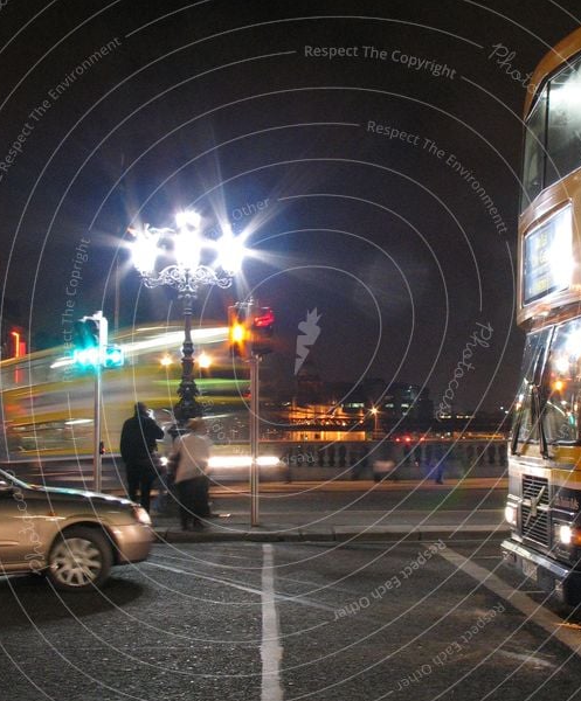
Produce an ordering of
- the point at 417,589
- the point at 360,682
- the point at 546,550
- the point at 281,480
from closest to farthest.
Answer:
the point at 360,682, the point at 546,550, the point at 417,589, the point at 281,480

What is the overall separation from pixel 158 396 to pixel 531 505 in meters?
20.9

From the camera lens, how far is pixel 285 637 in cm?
727

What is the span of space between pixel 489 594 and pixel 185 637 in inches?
136

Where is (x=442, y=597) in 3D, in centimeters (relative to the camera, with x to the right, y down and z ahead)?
(156, 254, 895)

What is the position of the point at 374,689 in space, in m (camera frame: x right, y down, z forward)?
(0.56, 2.26, 5.78)

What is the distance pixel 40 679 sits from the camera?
6.05m

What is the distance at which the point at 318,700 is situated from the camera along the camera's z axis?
219 inches

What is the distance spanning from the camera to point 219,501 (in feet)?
66.4

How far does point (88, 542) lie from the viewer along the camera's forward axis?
9335 millimetres

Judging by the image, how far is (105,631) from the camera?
24.6ft

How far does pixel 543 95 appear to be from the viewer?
29.2 ft

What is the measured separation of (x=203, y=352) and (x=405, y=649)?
21.1 meters

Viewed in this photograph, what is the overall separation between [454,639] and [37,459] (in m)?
25.4

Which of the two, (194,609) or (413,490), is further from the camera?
(413,490)

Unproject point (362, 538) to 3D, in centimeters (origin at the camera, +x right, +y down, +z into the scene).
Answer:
(112, 290, 1353)

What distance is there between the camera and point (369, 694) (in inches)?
223

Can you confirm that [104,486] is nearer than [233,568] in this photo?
No

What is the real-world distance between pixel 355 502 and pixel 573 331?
11773 millimetres

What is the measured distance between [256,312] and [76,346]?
3.53 m

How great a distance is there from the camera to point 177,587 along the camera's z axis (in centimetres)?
952

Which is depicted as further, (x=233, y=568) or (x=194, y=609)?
(x=233, y=568)

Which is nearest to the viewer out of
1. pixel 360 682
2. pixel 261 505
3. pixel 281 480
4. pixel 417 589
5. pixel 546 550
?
pixel 360 682
